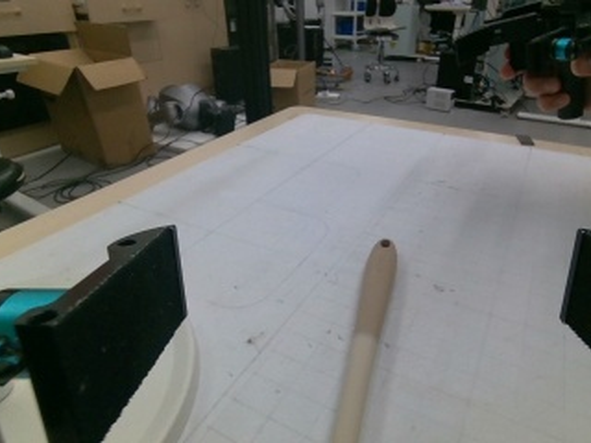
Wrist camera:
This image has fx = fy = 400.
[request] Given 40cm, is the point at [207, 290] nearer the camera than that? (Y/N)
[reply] Y
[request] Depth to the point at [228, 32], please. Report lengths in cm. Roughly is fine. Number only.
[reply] 322
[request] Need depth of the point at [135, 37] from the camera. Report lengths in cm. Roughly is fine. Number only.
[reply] 258
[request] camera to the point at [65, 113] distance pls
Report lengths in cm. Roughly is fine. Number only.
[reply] 218
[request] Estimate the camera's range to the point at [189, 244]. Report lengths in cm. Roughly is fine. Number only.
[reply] 37
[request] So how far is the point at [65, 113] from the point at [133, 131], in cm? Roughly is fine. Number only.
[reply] 34
